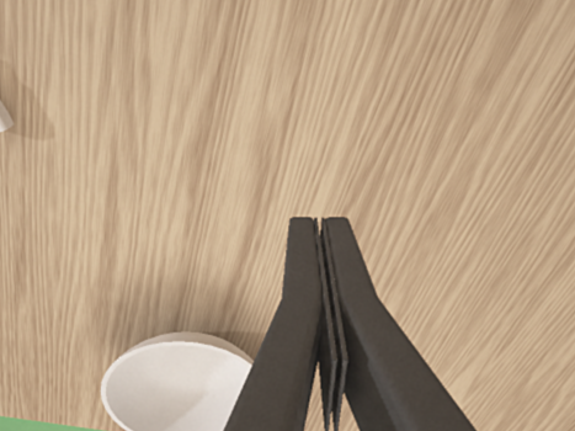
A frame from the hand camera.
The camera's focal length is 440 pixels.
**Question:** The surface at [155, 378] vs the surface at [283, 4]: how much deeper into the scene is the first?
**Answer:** about 121 mm

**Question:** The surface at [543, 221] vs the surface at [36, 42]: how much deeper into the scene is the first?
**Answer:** about 55 mm

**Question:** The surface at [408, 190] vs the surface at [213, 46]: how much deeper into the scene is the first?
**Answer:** about 41 mm

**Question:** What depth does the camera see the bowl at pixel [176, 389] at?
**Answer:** about 319 mm

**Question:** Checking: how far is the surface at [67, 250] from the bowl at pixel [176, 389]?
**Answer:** about 131 mm

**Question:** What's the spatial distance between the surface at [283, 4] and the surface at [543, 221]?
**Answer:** about 187 mm

